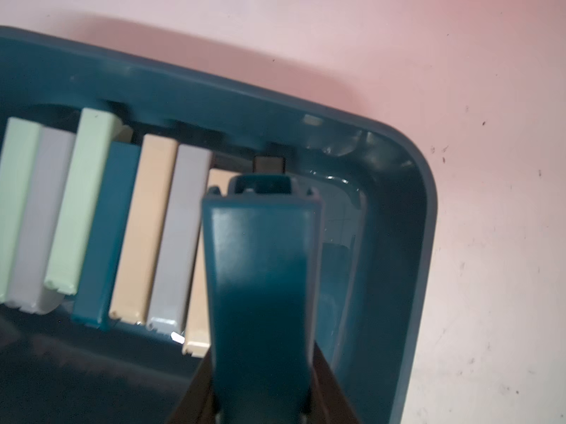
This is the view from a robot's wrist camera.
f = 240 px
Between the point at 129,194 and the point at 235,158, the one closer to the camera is the point at 129,194.
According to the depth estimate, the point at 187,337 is 18.2 centimetres from the camera.
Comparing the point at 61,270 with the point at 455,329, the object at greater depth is the point at 455,329.
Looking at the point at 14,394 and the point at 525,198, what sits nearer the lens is the point at 14,394.
